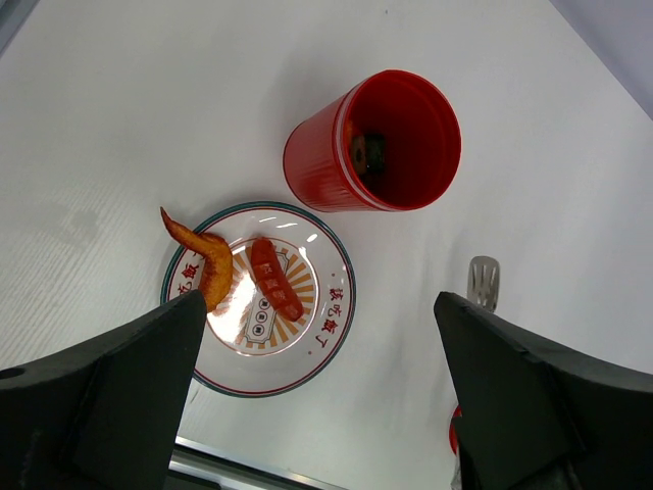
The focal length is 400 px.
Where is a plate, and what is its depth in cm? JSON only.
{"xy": [257, 352], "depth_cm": 42.1}
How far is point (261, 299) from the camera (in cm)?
41.9
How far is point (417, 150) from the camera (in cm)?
36.8
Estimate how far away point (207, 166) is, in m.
0.394
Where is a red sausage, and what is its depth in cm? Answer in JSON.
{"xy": [272, 283], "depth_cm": 40.1}
